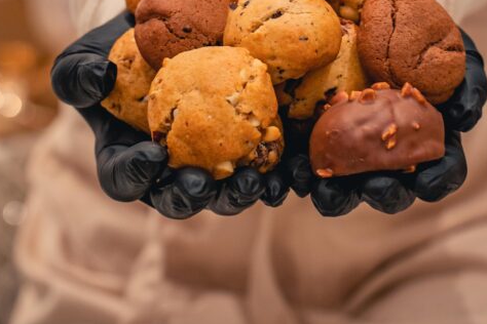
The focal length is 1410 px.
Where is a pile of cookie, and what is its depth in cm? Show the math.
Location: (287, 54)
Opposite edges: (113, 48), (463, 61)
Size in the image = √((463 − 113)² + (61 − 48)²) = 350 px
Physical size ≈ 15.1 cm
Depth = focal length × physical size / size in the image = 1410 × 15.1 / 350 = 60.8 cm
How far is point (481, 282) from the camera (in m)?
0.813
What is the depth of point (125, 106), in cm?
62.9
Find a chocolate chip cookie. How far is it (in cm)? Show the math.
Location: (285, 29)
Opposite edges: (230, 12), (338, 46)
Size in the image = √((338 − 230)² + (46 − 12)²) = 113 px
Physical size ≈ 4.8 cm
Depth = focal length × physical size / size in the image = 1410 × 4.8 / 113 = 59.9 cm
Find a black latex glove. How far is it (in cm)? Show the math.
Location: (139, 150)
Opposite edges: (54, 62), (237, 213)
Size in the image = √((237 − 54)² + (213 − 62)²) = 237 px
Physical size ≈ 10.0 cm
Depth = focal length × physical size / size in the image = 1410 × 10.0 / 237 = 59.5 cm
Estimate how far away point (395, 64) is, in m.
0.602
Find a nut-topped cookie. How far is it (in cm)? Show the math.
Location: (216, 111)
Opposite edges: (158, 72), (281, 155)
Size in the image = √((281 − 158)² + (155 − 72)²) = 148 px
Physical size ≈ 6.1 cm
Depth = focal length × physical size / size in the image = 1410 × 6.1 / 148 = 58.1 cm
